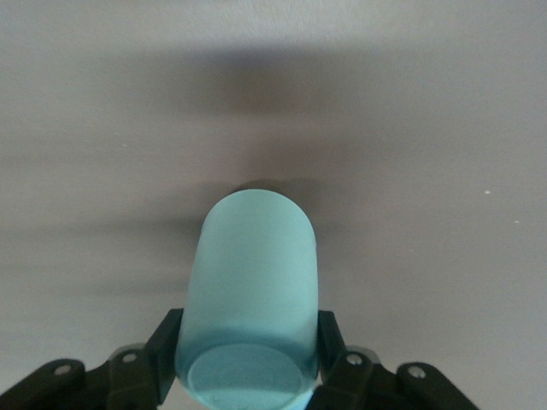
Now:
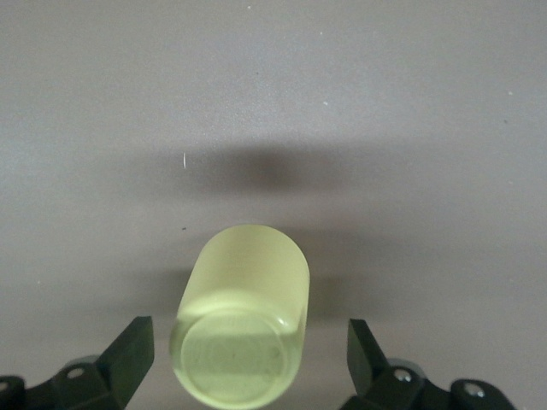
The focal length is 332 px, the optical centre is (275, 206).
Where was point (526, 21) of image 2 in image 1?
out of view
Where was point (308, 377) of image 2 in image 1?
[388, 75]
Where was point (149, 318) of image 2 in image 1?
on the gripper
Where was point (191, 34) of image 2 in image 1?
out of view
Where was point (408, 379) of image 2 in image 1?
on the gripper
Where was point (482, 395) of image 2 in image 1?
on the gripper
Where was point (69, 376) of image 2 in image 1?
on the gripper
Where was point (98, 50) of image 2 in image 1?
out of view
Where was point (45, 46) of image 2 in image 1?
out of view
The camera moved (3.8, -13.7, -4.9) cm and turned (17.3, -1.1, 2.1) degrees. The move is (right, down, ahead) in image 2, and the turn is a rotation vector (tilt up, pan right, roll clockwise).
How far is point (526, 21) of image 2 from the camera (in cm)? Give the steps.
In image 1: out of view, so can't triangulate
Depth by eye ~ 18.9 cm
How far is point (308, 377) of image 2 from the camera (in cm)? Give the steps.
In image 1: (388, 75)
Lens distortion: small
Corrected for the turn = (388, 75) rotated by (-17.3, 1.1, -2.1) degrees = (384, 177)
Disparity in y = 177 - 377 = -200 px
Pixels from centre = 177 - 206 = -29 px
Depth = (focal length * move down - pixels from centre * move ahead) / disparity = (332 * (-13.7) - (-29) * (-4.9)) / (-200) = (-4548.4 - 142.1) / (-200) = -4690.5 / (-200) = 23.5 cm
